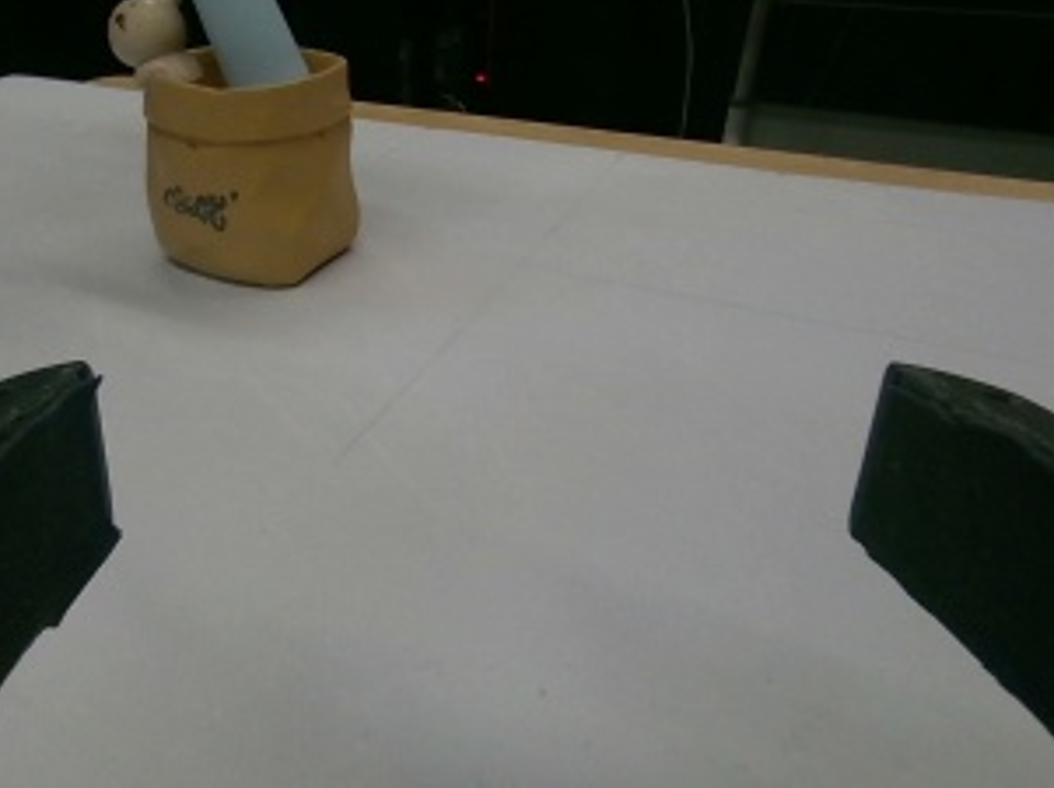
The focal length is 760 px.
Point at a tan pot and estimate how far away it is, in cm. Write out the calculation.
Location: (253, 208)
Edges: (147, 171), (346, 164)
Size in pixels = sqrt((346 - 147)^2 + (171 - 164)^2) = 199 px
Physical size: about 7.7 cm
Distance = focal length * physical size / size in pixels = 760 * 7.7 / 199 = 29.4 cm
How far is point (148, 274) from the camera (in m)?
0.313
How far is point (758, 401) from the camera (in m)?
0.229
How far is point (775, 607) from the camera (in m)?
0.167
